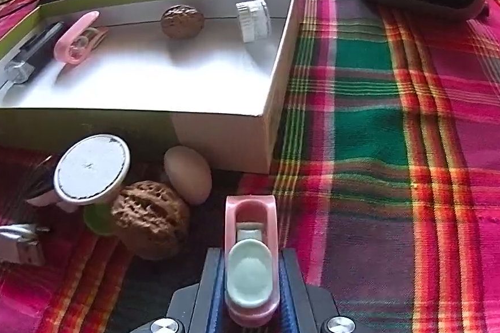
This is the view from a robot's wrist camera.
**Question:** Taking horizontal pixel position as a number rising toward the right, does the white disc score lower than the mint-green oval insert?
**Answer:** yes

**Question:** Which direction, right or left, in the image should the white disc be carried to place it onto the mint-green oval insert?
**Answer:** right

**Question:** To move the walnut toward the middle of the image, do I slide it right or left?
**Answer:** right

